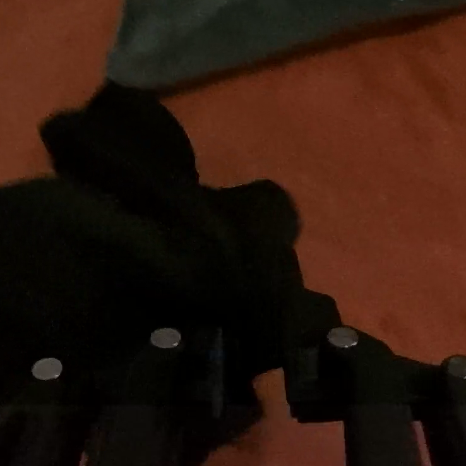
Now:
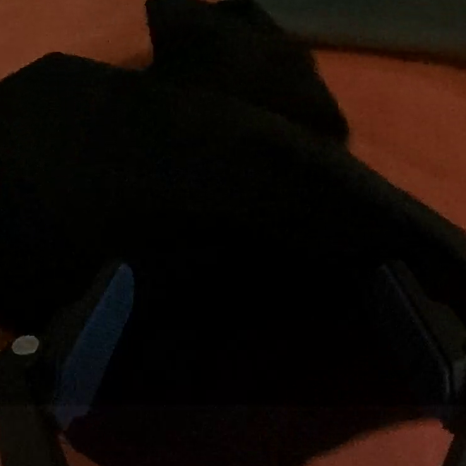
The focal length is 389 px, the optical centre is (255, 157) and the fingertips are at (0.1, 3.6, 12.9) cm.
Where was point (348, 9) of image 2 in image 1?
[206, 43]
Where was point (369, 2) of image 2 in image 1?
[221, 29]
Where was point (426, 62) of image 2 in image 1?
[302, 57]
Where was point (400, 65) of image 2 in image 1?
[277, 72]
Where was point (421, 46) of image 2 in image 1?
[289, 46]
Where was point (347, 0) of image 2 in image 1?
[203, 35]
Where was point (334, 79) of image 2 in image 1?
[210, 118]
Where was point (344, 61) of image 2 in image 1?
[219, 92]
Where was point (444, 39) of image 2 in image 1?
[305, 32]
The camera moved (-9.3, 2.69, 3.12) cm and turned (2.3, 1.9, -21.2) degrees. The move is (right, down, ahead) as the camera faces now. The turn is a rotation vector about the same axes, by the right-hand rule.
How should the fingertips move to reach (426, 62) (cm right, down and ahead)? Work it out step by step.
Same point in image 1: (302, 57)
Lens distortion: too large to triangulate
Estimated depth ≈ 30.5 cm
Right of the camera ≈ 14.7 cm
Down from the camera ≈ -8.3 cm
Offset = (right, down, depth) - fingertips = (14.7, -8.3, 30.5) - (0.1, 3.6, 12.9) = (14.6, -11.9, 17.6) cm
Between the fingers? no
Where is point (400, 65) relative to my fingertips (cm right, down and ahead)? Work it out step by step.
Same point in image 1: (277, 72)
Lens distortion: too large to triangulate
Estimated depth ≈ 30.5 cm
Right of the camera ≈ 12.2 cm
Down from the camera ≈ -7.7 cm
Offset = (right, down, depth) - fingertips = (12.2, -7.7, 30.5) - (0.1, 3.6, 12.9) = (12.1, -11.3, 17.6) cm
Between the fingers? no
